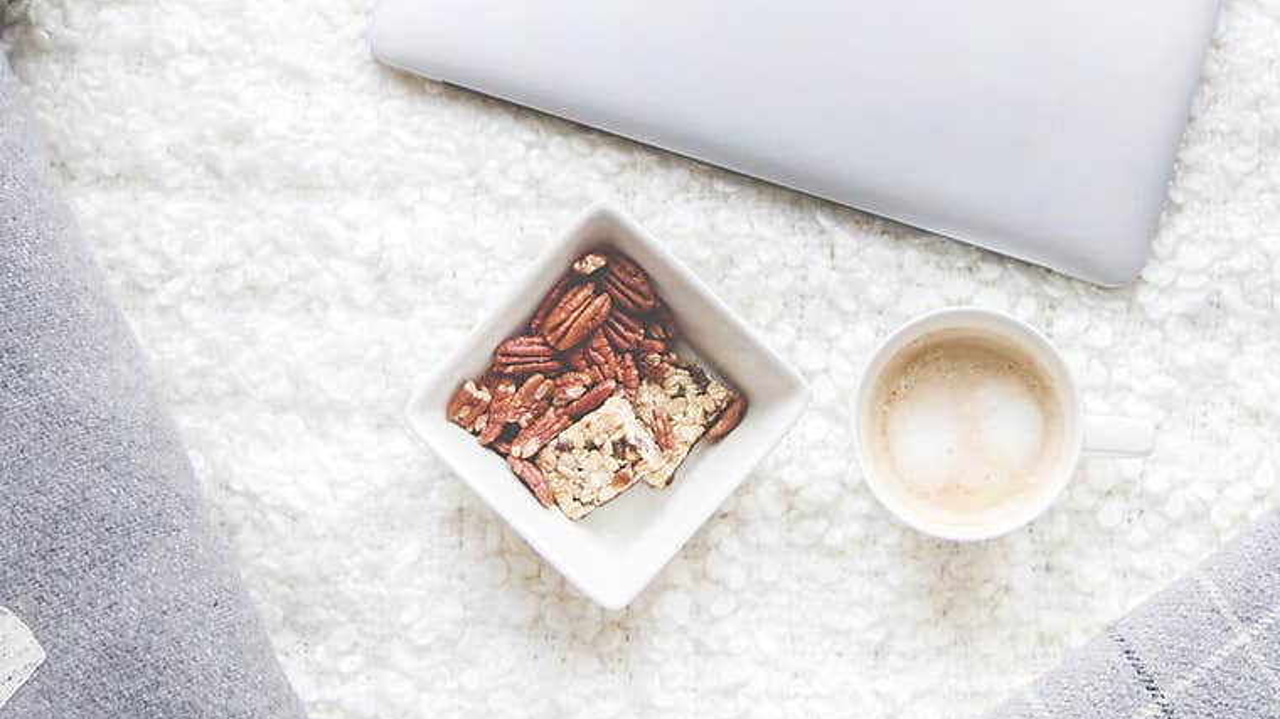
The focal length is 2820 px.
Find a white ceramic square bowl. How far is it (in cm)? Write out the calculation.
Position in the image: (644, 509)
Opposite edges: (536, 549), (709, 292)
Size in pixels = √((709 − 536)² + (549 − 292)²) = 310 px
True size ≈ 11.2 cm
Distance = focal length × true size / size in pixels = 2820 × 11.2 / 310 = 101.9 cm
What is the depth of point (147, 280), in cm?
106.5
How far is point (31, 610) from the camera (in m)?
0.957
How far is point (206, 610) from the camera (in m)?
0.978
